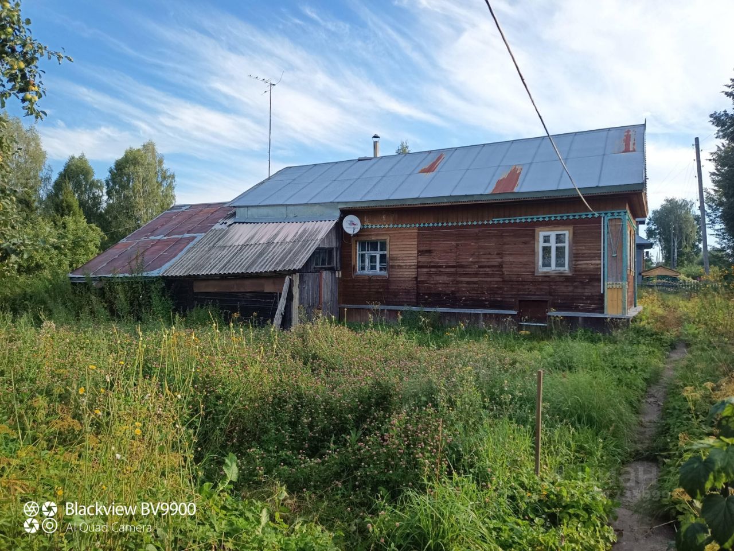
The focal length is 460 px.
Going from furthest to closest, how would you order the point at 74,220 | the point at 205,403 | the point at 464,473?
1. the point at 74,220
2. the point at 205,403
3. the point at 464,473

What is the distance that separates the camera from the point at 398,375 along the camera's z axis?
19.4 feet

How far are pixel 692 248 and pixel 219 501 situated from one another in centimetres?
7570

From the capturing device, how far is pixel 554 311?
36.9ft

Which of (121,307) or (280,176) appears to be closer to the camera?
(121,307)

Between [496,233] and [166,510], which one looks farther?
[496,233]

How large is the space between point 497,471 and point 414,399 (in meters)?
1.36

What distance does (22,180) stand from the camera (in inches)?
1125

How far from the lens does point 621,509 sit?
13.6 ft

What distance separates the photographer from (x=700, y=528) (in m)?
2.19

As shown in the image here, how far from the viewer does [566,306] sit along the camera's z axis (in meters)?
11.2

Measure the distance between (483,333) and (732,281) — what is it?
8269 millimetres

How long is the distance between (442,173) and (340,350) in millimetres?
8288

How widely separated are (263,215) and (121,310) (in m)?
5.00

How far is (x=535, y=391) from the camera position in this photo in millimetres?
5613

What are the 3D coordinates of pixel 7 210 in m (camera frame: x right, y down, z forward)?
(-5.58, -1.00, 7.21)

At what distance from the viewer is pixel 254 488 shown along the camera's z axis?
13.9ft

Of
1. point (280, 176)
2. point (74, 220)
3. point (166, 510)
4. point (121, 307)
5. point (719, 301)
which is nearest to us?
point (166, 510)

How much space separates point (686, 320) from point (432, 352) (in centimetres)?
881

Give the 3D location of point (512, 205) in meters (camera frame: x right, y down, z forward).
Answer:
(3.73, -1.78, 11.87)

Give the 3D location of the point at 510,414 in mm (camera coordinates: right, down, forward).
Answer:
(1619, 1568, 5262)

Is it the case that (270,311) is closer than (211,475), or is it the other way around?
(211,475)

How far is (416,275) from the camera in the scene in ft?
42.9
